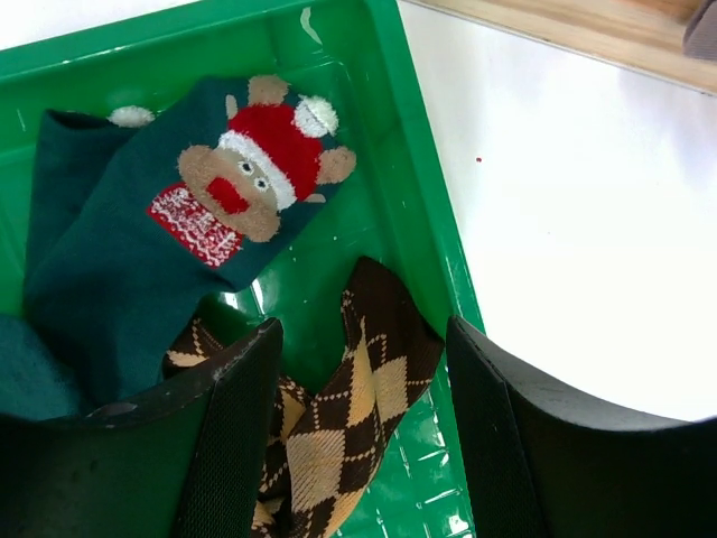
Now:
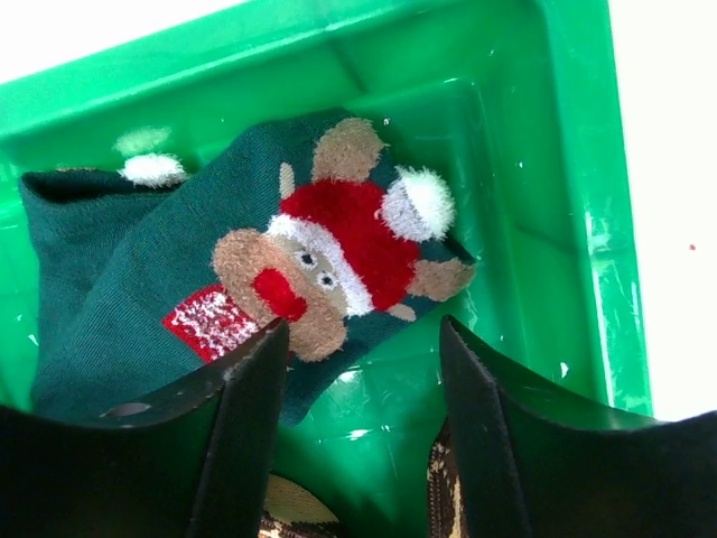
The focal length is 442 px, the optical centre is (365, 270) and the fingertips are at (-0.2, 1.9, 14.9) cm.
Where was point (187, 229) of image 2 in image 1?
[160, 143]
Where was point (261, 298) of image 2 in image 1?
[215, 198]
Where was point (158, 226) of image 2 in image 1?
[140, 142]
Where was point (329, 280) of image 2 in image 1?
[263, 183]
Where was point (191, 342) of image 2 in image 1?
[165, 226]
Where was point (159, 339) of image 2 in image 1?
[142, 224]
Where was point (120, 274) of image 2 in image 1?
[113, 177]
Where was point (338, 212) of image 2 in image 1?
[266, 127]
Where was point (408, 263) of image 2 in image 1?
[315, 159]
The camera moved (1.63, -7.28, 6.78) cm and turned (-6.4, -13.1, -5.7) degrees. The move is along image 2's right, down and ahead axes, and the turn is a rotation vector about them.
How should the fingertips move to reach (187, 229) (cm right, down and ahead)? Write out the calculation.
Match in image 1: (160, 143)
Lens distortion: small
Without the rotation = (160, 143) rotated by (6.4, 13.1, 5.7) degrees = (282, 84)
Disparity in y = 84 - 229 = -145 px
Pixels from centre = 84 - 270 = -186 px
Depth = (focal length * move down - pixels from centre * move ahead) / disparity = (442 * (-7.28) - (-186) * 6.78) / (-145) = (-3217.76 - (-1261.08)) / (-145) = -1956.68 / (-145) = 13.5 cm
Right of the camera = (x - centre x) * depth / focal length = (187 - 365) * 13.5 / 442 = -5.4 cm
Down from the camera = (y - centre y) * depth / focal length = (229 - 270) * 13.5 / 442 = -1.3 cm
Offset = (right, down, depth) - fingertips = (-5.4, -1.3, 13.5) - (-0.2, 1.9, 14.9) = (-5.2, -3.2, -1.4) cm
Would the fingertips close on that exact spot? no
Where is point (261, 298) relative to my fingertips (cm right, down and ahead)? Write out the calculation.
Match in image 1: (215, 198)
Lens distortion: small
Without the rotation = (215, 198) rotated by (6.4, 13.1, 5.7) degrees = (329, 141)
Disparity in y = 141 - 298 = -157 px
Pixels from centre = 141 - 270 = -129 px
Depth = (focal length * move down - pixels from centre * move ahead) / disparity = (442 * (-7.28) - (-129) * 6.78) / (-157) = (-3217.76 - (-874.62)) / (-157) = -2343.14 / (-157) = 14.9 cm
Right of the camera = (x - centre x) * depth / focal length = (261 - 365) * 14.9 / 442 = -3.5 cm
Down from the camera = (y - centre y) * depth / focal length = (298 - 270) * 14.9 / 442 = 0.9 cm
Offset = (right, down, depth) - fingertips = (-3.5, 0.9, 14.9) - (-0.2, 1.9, 14.9) = (-3.3, -1.0, 0.0) cm
Would the fingertips close on that exact spot? maybe
